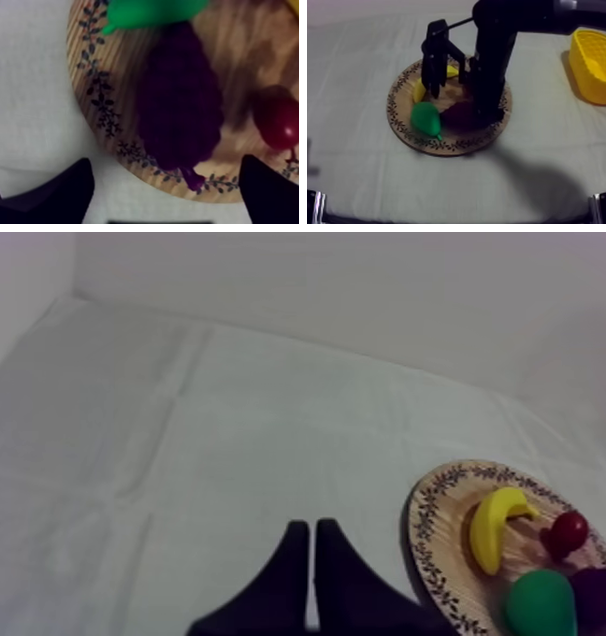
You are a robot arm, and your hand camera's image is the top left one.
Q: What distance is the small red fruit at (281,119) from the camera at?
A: Estimated at 14.7 centimetres.
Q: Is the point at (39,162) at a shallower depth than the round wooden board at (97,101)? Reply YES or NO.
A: NO.
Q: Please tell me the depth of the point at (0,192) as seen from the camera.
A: 24.9 centimetres, roughly.
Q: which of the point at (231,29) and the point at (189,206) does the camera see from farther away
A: The point at (189,206), by depth.
